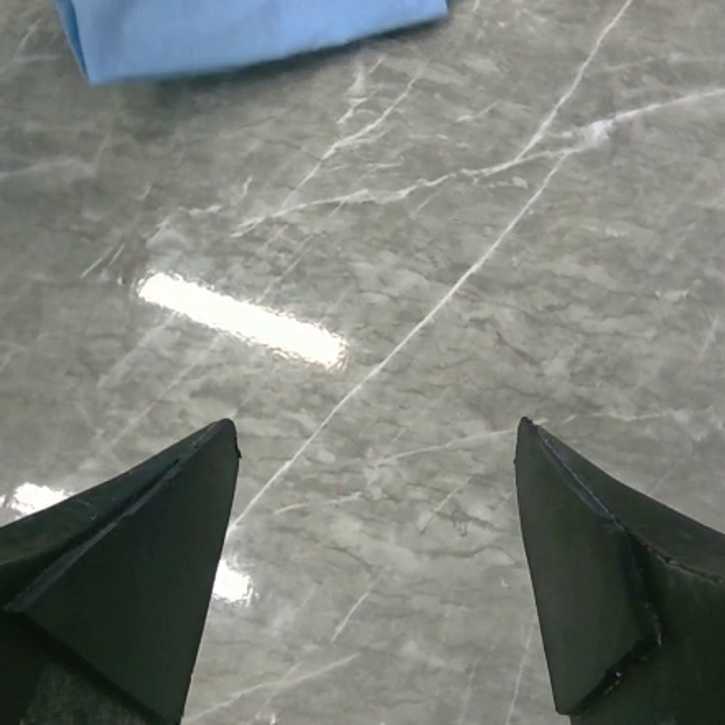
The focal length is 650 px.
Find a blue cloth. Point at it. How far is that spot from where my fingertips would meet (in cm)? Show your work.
Where the fingertips would meet: pixel (371, 440), depth ≈ 14.9 cm
Blue cloth: pixel (139, 23), depth ≈ 33.1 cm
Ahead = object depth - fingertip depth = 33.1 - 14.9 = 18.2 cm
Right of the fingertips ≈ -12.7 cm
Down from the fingertips ≈ -19.1 cm
Distance = √(ahead² + right² + down²) = √(18.2² + (-12.7)² + (-19.1)²) = 29.3 cm
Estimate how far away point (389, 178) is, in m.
0.368
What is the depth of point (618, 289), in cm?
35.5
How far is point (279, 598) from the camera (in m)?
0.333
